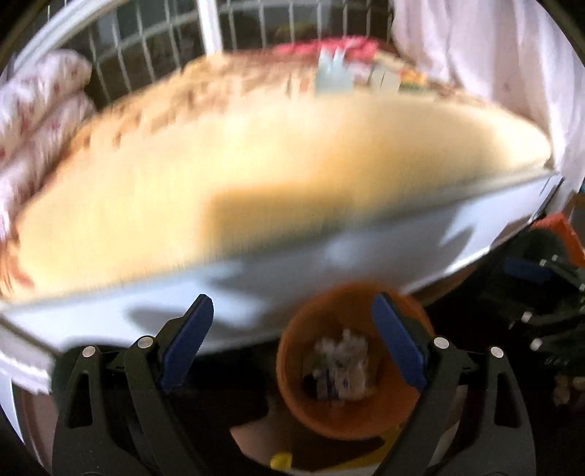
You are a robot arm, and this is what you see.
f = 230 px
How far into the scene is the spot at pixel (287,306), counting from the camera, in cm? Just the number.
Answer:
34
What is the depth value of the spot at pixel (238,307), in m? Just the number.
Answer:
0.29
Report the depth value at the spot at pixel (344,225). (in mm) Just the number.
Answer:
172
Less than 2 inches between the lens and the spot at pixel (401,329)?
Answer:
no
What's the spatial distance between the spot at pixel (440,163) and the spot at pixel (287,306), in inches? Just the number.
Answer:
11
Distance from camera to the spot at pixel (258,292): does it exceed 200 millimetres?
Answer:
yes
